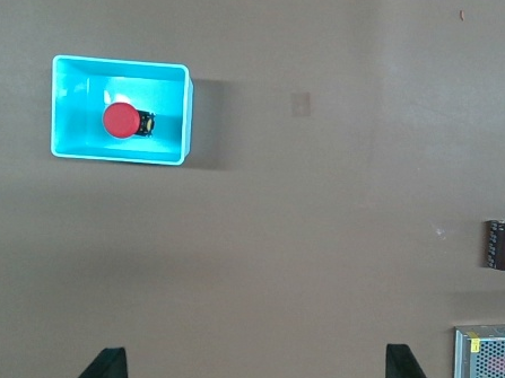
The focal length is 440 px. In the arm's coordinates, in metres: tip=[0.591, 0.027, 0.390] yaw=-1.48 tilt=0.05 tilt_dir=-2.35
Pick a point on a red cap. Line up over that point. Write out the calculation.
Red cap: at (121, 119)
Spot straight below the gripper: (270, 201)
Error right in the picture ≈ -0.156 m
Error up in the picture ≈ 0.105 m
Picture right, in the arm's axes = (cos(yaw), sin(yaw)) = (cos(-1.48), sin(-1.48)) = (0.091, -0.996)
Picture up, in the arm's axes = (-sin(yaw), cos(yaw)) = (0.996, 0.091)
Move = error right × picture right + error up × picture up = -0.156 × (0.091, -0.996) + 0.105 × (0.996, 0.091) = (0.090, 0.165) m
New position = tip + move = (0.591, 0.027) + (0.090, 0.165) = (0.681, 0.192) m
Length of the move = √(0.090² + 0.165²) = 0.188 m
Lined up to begin with (within 0.02 m)? 0.188 ≥ 0.02, so no
